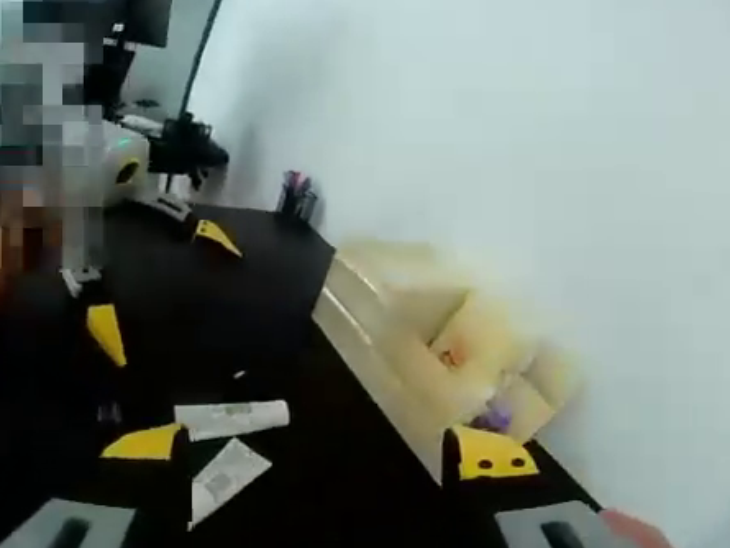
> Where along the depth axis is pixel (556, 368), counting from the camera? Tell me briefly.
Its depth is about 42.0 centimeters.
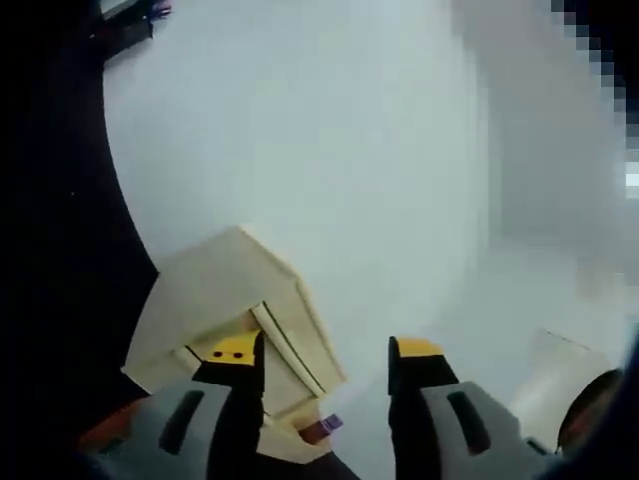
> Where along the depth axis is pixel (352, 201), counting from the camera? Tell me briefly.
Its depth is about 40.7 centimeters.
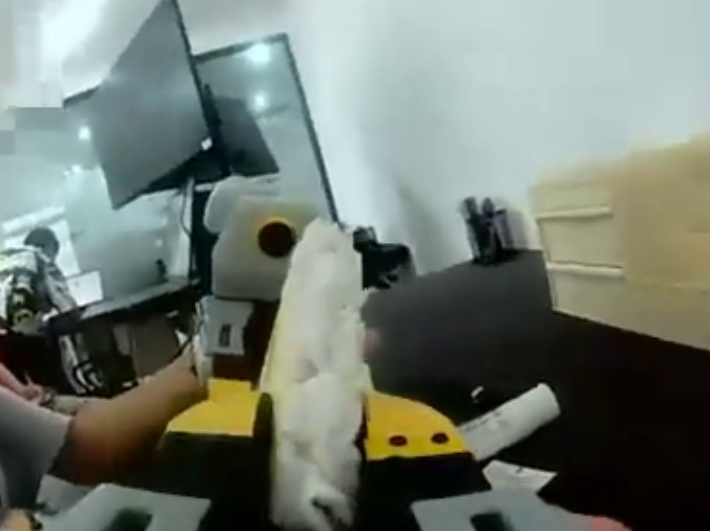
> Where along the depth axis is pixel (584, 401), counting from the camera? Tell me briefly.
Its depth is about 25.0 centimeters.
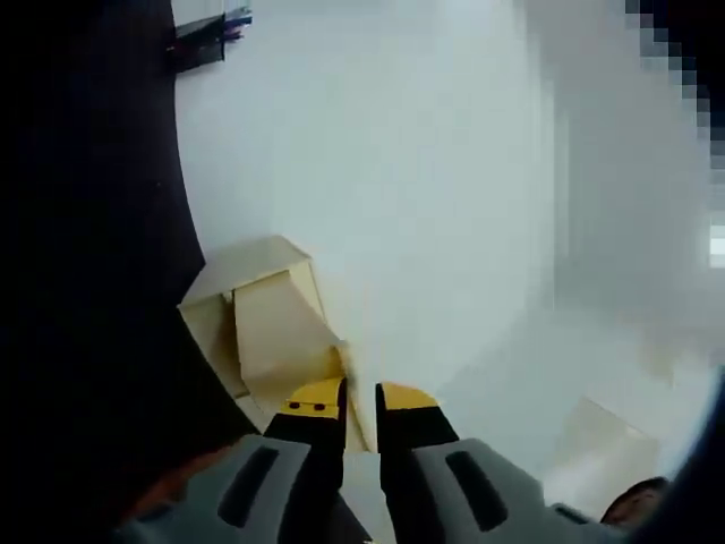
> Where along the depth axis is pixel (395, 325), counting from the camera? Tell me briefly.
Its depth is about 60.6 centimeters.
